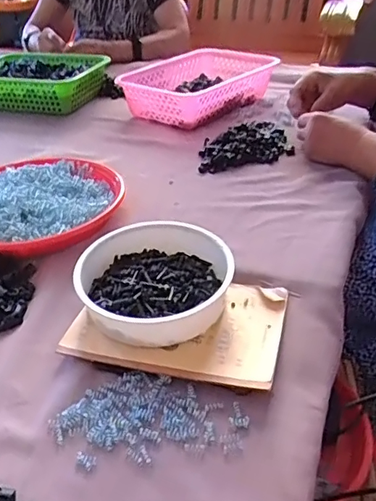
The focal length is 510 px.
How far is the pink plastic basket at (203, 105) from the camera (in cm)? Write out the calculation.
Edge pixels: (129, 110), (279, 60)
Physical size ~ 32.5 cm
Size in pixels = sqrt((279 - 129)**2 + (110 - 60)**2) = 158 px
Depth = focal length * physical size / size in pixels = 510 * 32.5 / 158 = 104.9 cm
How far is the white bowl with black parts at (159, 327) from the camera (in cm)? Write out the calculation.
Edge pixels: (72, 275), (234, 275)
Physical size ~ 17.5 cm
Size in pixels = 234 - 72 = 162 px
Depth = focal length * physical size / size in pixels = 510 * 17.5 / 162 = 55.1 cm
